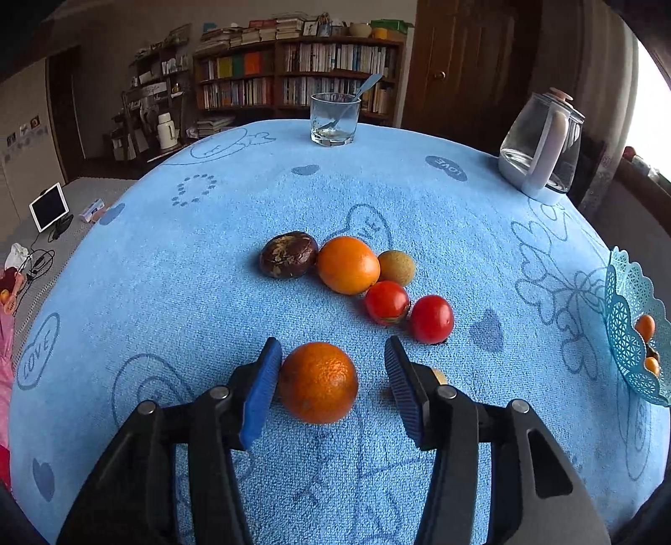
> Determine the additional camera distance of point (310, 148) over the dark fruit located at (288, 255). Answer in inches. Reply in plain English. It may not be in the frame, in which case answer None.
The additional distance from the camera to point (310, 148), beyond the dark fruit located at (288, 255), is 6.8 inches.
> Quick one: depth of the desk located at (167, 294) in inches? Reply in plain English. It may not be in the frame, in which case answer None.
Measured from the camera, the desk located at (167, 294) is 6.1 inches away.
